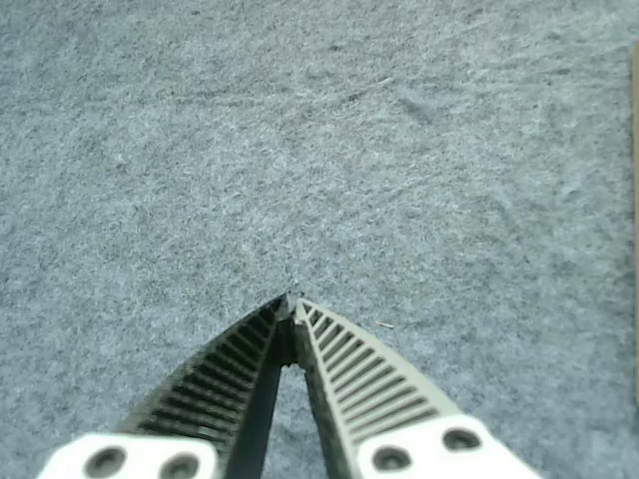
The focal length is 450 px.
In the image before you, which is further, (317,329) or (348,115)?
(348,115)

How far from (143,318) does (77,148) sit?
9.7cm

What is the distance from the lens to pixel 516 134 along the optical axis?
160mm

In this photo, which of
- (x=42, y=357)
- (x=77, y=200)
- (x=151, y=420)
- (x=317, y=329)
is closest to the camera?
(x=151, y=420)

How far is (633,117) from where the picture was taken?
0.492 feet

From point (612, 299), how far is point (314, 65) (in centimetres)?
14.2

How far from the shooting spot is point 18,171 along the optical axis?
22.6cm

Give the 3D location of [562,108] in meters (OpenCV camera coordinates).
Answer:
(0.085, -0.045, 0.158)

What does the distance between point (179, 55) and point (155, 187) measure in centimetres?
6.9

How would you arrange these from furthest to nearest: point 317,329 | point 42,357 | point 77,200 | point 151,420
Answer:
point 77,200
point 42,357
point 317,329
point 151,420

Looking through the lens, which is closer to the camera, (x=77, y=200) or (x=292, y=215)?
(x=292, y=215)

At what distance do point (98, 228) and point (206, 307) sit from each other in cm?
6.8

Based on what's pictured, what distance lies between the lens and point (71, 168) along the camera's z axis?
21.6 centimetres

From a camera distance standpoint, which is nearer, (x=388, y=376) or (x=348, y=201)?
(x=388, y=376)

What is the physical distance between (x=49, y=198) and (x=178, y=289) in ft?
0.291

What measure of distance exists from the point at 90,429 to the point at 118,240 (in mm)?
75

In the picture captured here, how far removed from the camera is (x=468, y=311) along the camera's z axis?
0.481 feet

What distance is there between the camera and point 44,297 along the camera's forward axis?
0.197 meters

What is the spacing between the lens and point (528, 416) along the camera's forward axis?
133 mm

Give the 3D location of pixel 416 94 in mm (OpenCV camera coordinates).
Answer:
(38, -56, 175)

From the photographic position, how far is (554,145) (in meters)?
0.155

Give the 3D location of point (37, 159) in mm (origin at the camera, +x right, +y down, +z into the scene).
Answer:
(-140, -39, 225)

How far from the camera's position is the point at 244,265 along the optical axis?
175 mm
